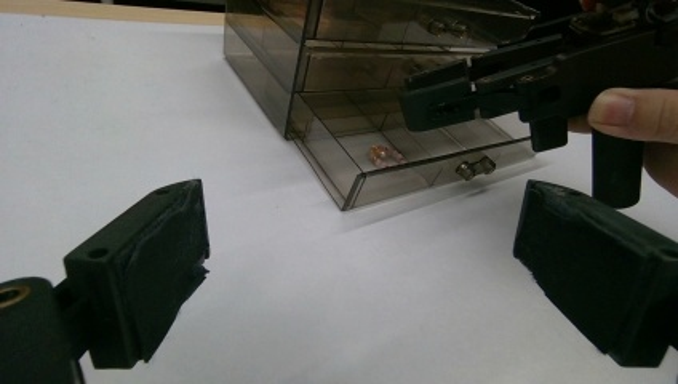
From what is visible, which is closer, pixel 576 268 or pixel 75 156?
pixel 576 268

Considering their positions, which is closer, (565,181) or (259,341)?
(259,341)

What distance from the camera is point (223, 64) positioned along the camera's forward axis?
0.306 meters

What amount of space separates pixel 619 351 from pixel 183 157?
0.211 metres

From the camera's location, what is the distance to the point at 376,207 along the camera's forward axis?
8.74 inches

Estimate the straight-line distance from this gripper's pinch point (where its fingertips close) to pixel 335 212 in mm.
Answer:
96

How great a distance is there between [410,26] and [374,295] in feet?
0.590

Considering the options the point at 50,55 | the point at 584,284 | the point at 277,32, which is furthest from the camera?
the point at 50,55

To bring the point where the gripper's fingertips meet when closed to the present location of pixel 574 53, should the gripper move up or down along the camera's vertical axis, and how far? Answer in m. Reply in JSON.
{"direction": "up", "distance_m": 0.071}

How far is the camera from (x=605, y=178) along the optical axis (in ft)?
0.658

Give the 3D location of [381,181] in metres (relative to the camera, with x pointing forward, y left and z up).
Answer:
(0.209, -0.025, 0.006)

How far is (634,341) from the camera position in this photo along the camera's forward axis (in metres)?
0.066

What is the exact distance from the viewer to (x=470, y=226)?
0.233 metres

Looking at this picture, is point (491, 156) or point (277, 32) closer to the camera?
point (277, 32)

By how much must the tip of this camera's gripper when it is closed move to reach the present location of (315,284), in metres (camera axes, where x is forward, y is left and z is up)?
(0.056, 0.021, -0.037)

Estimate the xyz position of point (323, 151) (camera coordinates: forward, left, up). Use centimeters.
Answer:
(22.3, 1.0, 2.6)

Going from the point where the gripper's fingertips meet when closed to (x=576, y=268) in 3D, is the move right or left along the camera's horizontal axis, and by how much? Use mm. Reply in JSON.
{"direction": "right", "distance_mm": 44}

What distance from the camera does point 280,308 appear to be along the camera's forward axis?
0.511ft

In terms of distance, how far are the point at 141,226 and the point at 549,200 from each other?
9.3 cm

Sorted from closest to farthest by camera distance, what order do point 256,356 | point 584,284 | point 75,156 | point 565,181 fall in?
point 584,284
point 256,356
point 75,156
point 565,181

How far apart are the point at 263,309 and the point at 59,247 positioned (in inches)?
3.60

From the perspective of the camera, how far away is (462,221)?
9.23 inches

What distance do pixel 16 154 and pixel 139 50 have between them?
5.76 inches

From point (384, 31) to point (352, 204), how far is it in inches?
4.62

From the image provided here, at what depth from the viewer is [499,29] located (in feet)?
0.951

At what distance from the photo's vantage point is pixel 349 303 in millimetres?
167

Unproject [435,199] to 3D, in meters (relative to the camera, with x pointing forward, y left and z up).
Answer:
(0.245, -0.068, -0.005)
